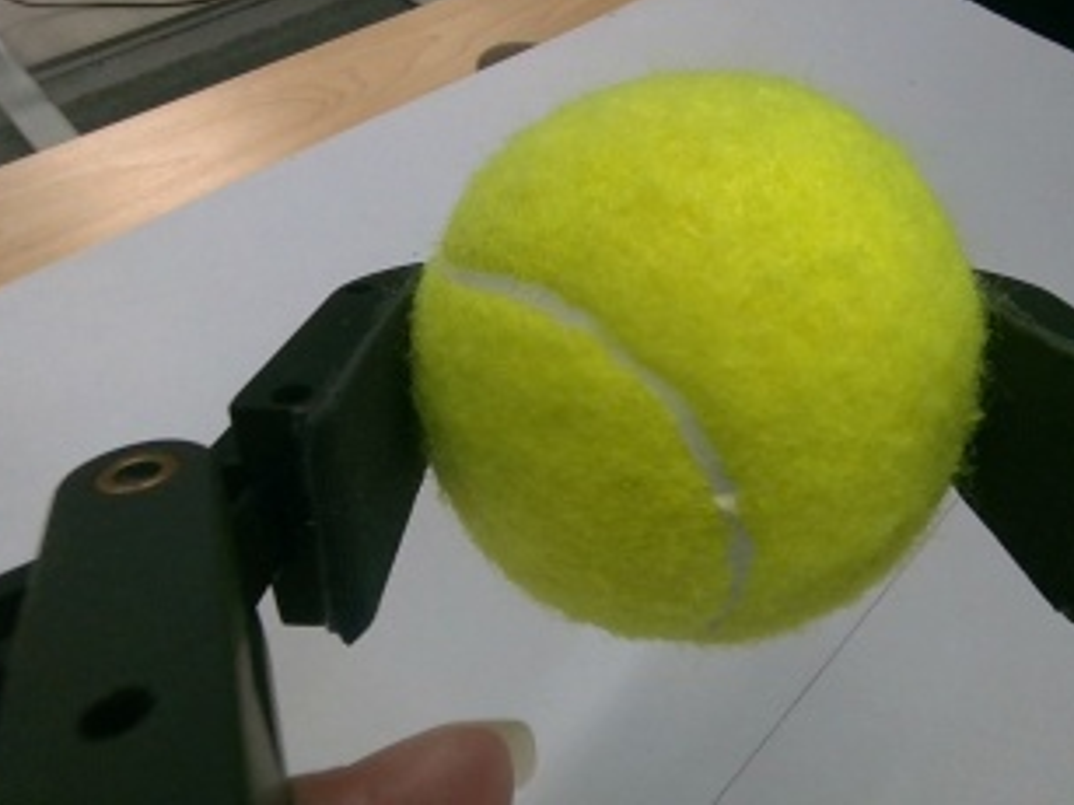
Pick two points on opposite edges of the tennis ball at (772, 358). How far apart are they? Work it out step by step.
Physical span ≈ 6.6 cm
Edges: (414, 358), (977, 358)
Span in the image = 977 - 414 = 563 px
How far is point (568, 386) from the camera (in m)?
0.078
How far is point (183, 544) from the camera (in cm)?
6.4
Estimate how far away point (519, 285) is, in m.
0.080
